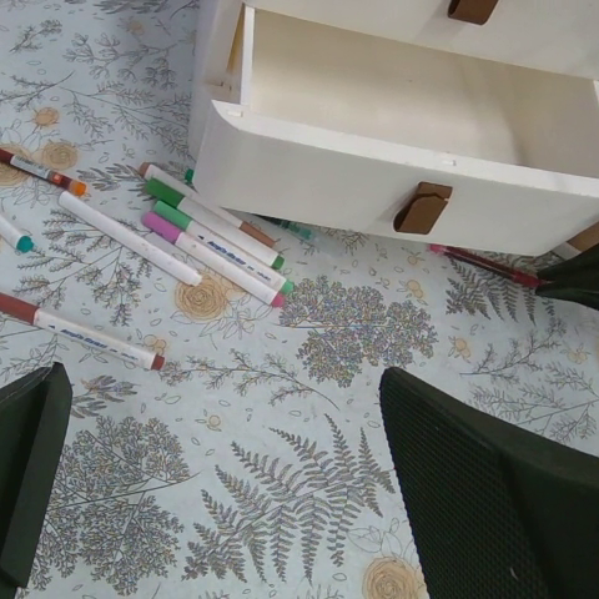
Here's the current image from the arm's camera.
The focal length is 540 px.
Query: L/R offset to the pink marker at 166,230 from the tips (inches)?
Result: left 1.8
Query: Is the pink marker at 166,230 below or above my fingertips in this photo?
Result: above
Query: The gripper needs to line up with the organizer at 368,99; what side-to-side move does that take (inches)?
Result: right 4.1
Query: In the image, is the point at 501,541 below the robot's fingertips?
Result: yes
